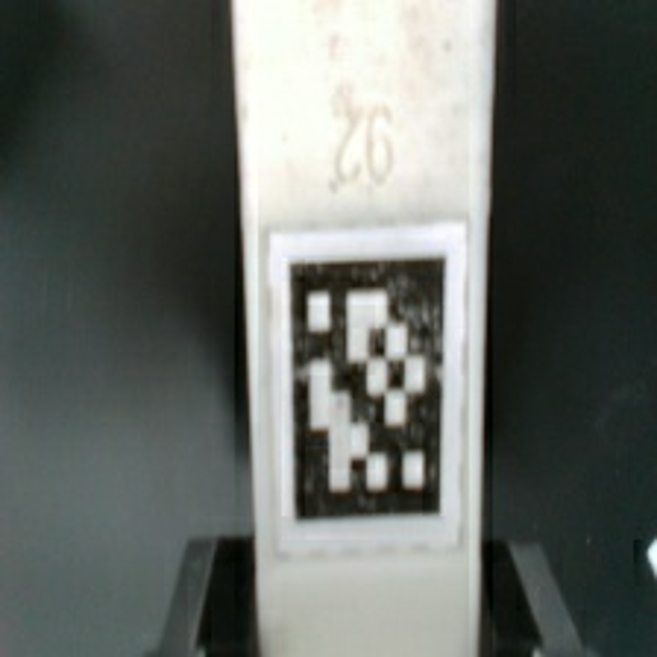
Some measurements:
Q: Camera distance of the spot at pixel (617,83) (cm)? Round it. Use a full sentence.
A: The estimated depth of the spot at pixel (617,83) from the camera is 9cm.
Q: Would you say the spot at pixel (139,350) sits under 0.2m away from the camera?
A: yes
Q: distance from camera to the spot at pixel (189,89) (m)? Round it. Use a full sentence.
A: The spot at pixel (189,89) appears at a camera distance of 0.08m.
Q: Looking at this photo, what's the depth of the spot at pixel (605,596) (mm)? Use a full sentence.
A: The spot at pixel (605,596) sits 108mm from the camera.
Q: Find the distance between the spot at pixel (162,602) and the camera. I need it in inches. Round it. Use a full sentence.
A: From the viewpoint of this photo, the spot at pixel (162,602) is 4in away.
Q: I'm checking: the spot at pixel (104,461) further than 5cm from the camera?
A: yes
